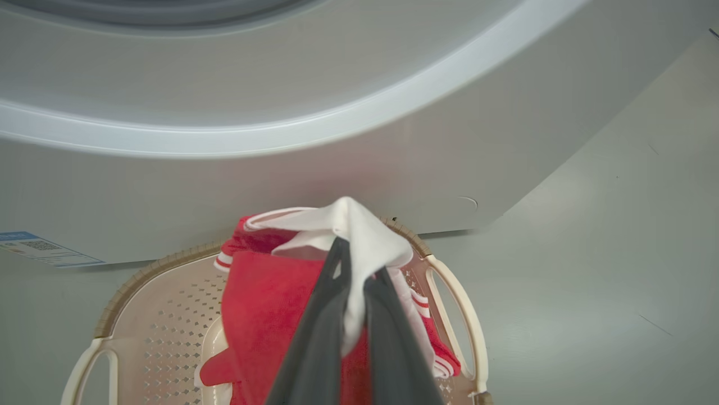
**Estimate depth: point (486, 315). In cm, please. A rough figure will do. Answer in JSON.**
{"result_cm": 41}

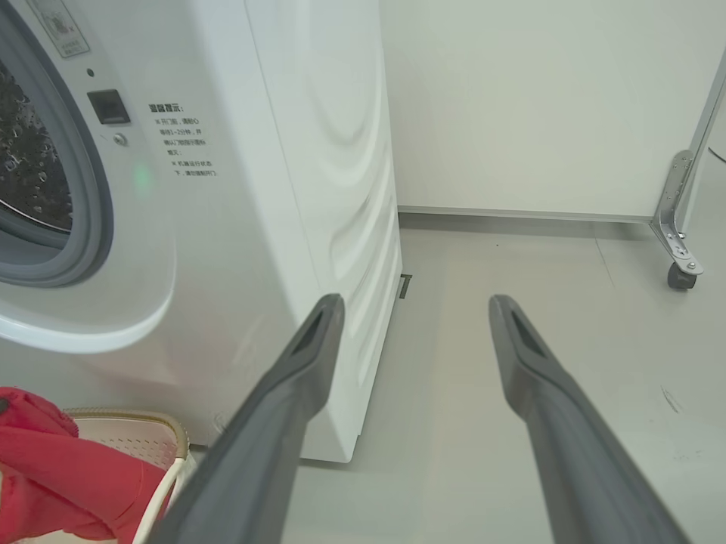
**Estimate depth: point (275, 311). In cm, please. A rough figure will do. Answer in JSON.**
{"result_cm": 32}

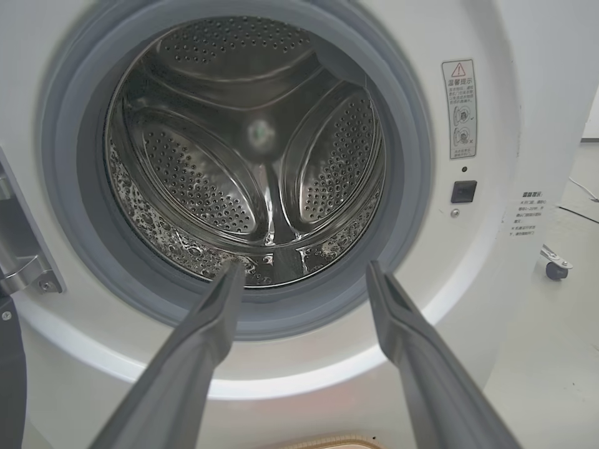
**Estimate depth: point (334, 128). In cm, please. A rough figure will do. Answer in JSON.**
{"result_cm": 58}

